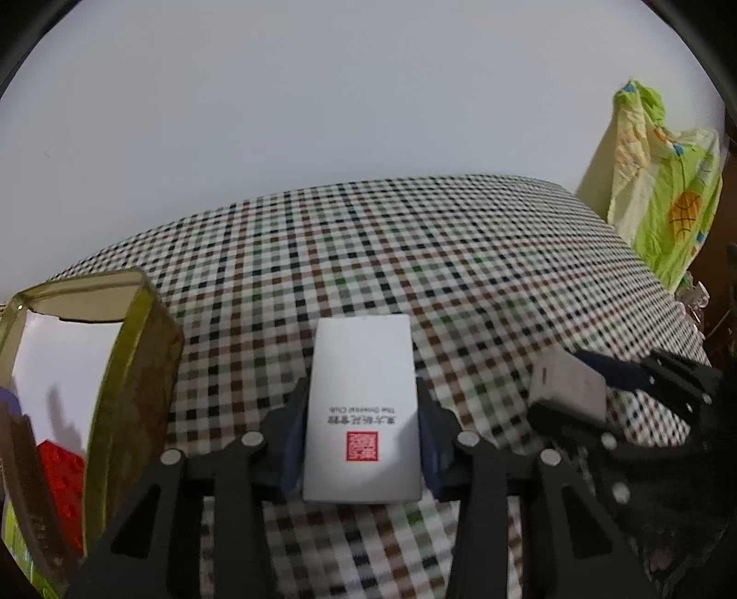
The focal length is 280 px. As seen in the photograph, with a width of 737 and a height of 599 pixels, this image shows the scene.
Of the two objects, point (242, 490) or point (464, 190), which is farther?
point (464, 190)

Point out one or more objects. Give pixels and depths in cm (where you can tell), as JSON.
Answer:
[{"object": "open gold tin", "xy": [115, 350]}, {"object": "flat white box", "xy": [364, 410], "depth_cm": 10.7}, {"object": "red block", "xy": [62, 489]}, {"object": "checked cloth", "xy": [415, 258], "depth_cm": 17.6}]

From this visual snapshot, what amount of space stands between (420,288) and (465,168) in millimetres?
227

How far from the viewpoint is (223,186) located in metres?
0.220

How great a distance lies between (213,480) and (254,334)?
77mm

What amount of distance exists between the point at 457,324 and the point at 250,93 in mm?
231

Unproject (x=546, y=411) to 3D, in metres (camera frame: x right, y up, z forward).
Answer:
(0.092, -0.048, 0.111)

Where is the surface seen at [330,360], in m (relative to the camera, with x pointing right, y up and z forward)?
(-0.012, -0.020, 0.119)

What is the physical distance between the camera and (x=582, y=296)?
16.7 centimetres

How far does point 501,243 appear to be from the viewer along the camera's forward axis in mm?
199

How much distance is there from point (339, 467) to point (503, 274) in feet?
0.510

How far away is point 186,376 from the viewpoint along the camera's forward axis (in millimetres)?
113

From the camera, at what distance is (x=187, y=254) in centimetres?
17.0

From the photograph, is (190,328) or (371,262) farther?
(371,262)

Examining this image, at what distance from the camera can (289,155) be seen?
0.222 m

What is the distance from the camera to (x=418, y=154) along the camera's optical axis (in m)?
0.261

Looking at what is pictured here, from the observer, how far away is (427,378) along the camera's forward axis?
0.122m
